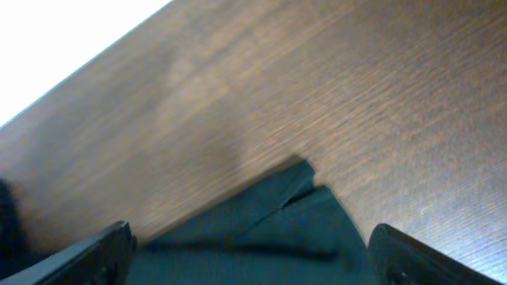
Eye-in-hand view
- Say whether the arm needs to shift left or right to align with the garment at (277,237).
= right
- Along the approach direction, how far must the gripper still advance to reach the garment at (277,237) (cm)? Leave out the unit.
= 9.3
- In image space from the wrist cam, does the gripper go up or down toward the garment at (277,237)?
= down
